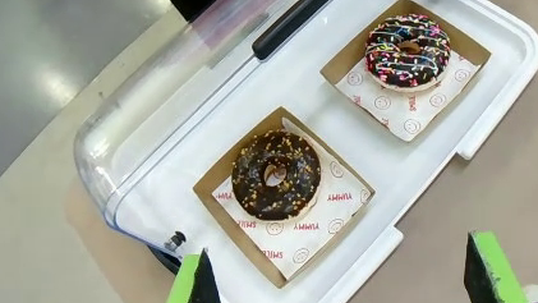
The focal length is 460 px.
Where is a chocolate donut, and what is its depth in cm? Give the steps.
Pixel: (280, 150)
Edges: (231, 175), (320, 175)
Apparent span = 320 - 231 = 89 px
Real span ~ 9.1 cm
Depth = focal length * real span / apparent span = 460 * 9.1 / 89 = 47.0 cm
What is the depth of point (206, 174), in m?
0.469
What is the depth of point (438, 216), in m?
0.446
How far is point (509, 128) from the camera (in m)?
0.476
